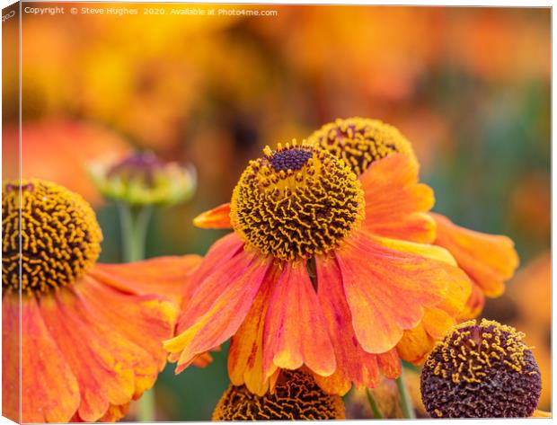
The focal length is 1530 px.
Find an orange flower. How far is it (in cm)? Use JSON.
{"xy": [315, 271], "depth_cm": 21.2}
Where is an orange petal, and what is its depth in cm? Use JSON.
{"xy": [342, 335], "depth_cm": 20.6}
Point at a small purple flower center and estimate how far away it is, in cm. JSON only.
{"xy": [290, 159], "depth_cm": 21.2}
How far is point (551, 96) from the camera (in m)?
0.249
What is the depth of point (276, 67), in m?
0.254
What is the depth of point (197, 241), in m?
0.244
